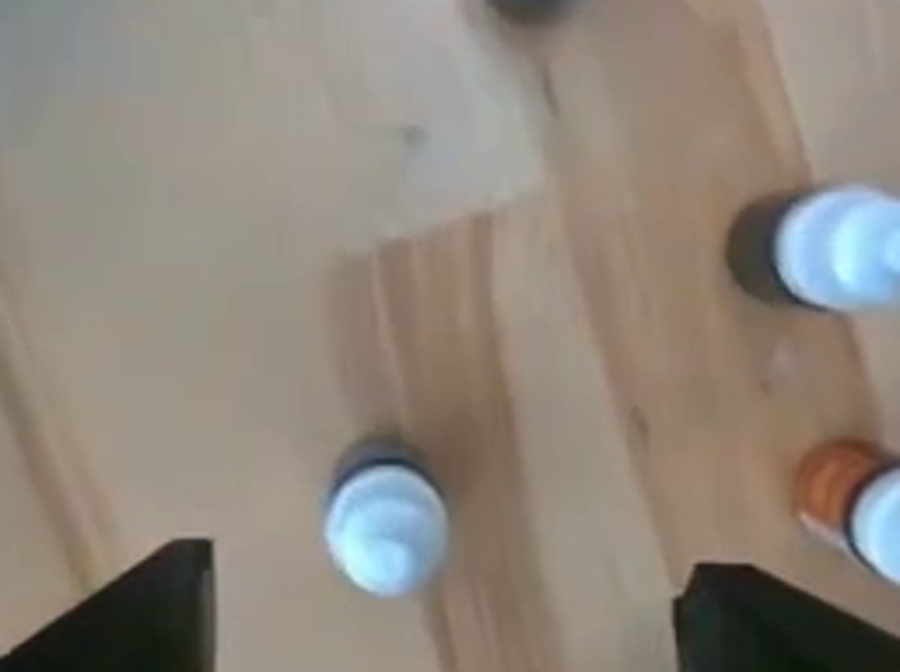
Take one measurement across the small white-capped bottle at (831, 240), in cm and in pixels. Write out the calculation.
Actual size ≈ 1.7 cm
Edges: (831, 187), (831, 309)
Size in the image = 309 − 187 = 122 px
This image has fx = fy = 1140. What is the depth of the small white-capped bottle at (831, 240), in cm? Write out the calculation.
Depth = focal length × actual size ÷ size in the image = 1140 × 1.7 ÷ 122 = 15.9 cm
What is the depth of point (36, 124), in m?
0.191
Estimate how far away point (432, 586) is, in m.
0.202
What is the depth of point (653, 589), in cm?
20.2
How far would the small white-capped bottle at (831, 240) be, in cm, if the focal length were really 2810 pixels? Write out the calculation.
Depth = focal length × actual size ÷ size in the image = 2810 × 1.7 ÷ 122 = 39.2 cm
